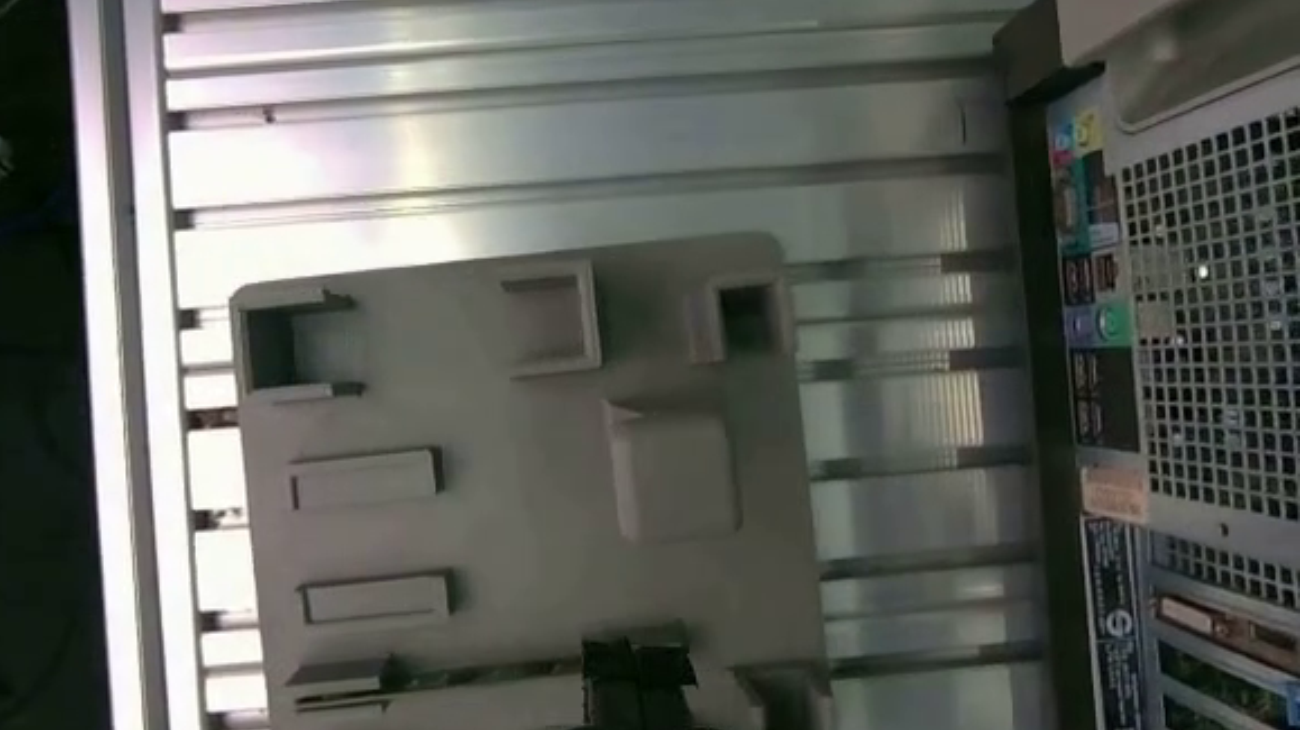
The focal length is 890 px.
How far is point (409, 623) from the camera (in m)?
0.33
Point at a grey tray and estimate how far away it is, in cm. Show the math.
Position in the image: (515, 466)
Edges: (251, 545), (810, 494)
Size in the image = √((810 - 251)² + (545 - 494)²) = 561 px
Physical size ≈ 21.8 cm
Distance from the camera = focal length × physical size / size in the image = 890 × 21.8 / 561 = 34.6 cm
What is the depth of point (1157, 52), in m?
0.28
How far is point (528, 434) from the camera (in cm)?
34.4
